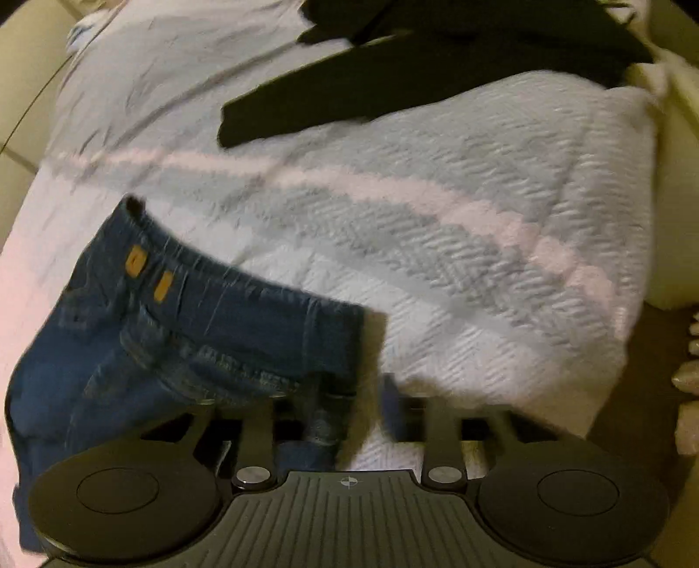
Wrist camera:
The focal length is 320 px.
<question>How far are point x=541, y=521 and point x=137, y=84 from each other? Answer in centimetres. Format: JSON</question>
<answer>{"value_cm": 79.0}</answer>
<question>Distance of point x=541, y=521 from the lens? Answer in centimetres. Format: JSON</question>
<answer>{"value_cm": 3.9}</answer>
<question>Distance of point x=198, y=526 from camera < 7.4 cm? Format: JSON</question>
<answer>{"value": true}</answer>
